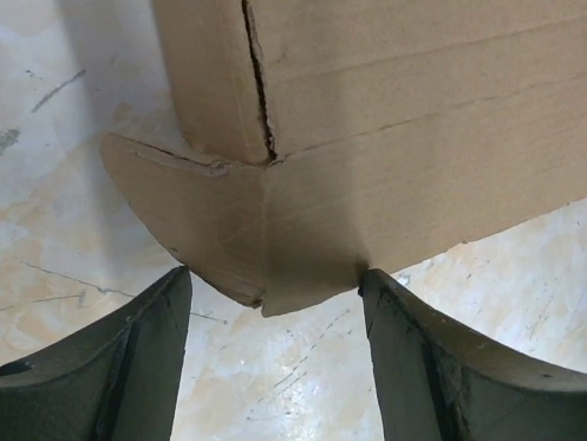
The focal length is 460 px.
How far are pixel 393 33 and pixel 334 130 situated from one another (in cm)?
2.6

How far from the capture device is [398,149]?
0.417ft

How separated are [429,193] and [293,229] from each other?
4.7 cm

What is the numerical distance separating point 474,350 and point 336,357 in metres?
0.145

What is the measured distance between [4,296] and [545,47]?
184 millimetres

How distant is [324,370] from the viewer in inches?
8.74

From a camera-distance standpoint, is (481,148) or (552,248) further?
(552,248)

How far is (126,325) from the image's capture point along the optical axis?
0.097 meters

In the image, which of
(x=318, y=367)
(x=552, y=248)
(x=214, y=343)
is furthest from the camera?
(x=552, y=248)

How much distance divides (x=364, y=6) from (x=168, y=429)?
114 mm

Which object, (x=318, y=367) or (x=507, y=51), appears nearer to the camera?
(x=507, y=51)

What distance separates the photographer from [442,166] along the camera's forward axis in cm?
13.9

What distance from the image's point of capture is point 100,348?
0.277 feet

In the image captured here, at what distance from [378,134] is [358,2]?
3.3cm

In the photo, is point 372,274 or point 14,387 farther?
point 372,274

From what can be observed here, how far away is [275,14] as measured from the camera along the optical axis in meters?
0.095

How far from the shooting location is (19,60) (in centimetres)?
12.9

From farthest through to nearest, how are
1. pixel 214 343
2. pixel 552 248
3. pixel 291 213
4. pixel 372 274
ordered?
pixel 552 248, pixel 214 343, pixel 372 274, pixel 291 213

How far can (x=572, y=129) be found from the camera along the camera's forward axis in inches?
6.47

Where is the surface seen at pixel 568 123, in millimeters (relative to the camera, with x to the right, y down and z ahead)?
(95, -34, 161)

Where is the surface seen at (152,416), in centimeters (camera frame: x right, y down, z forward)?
(-3.2, 4.5, 10.4)

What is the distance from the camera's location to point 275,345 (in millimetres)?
203

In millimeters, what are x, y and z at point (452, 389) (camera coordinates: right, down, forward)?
(26, 27, 75)
